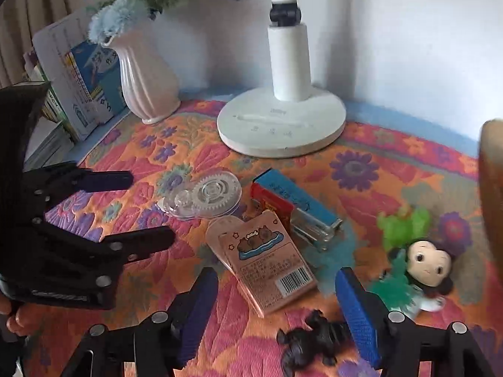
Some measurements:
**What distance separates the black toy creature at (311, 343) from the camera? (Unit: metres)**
0.11 metres, roughly.

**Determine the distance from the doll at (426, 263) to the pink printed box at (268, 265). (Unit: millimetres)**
Straight line: 92 millimetres.

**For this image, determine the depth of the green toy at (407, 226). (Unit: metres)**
The camera is 0.14 metres from the green toy at (407, 226).

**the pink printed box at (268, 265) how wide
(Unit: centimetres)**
Probably around 4 centimetres.

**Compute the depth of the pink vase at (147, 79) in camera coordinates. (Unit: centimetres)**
About 24 centimetres from the camera.

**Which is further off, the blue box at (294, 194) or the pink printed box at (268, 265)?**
The blue box is more distant.

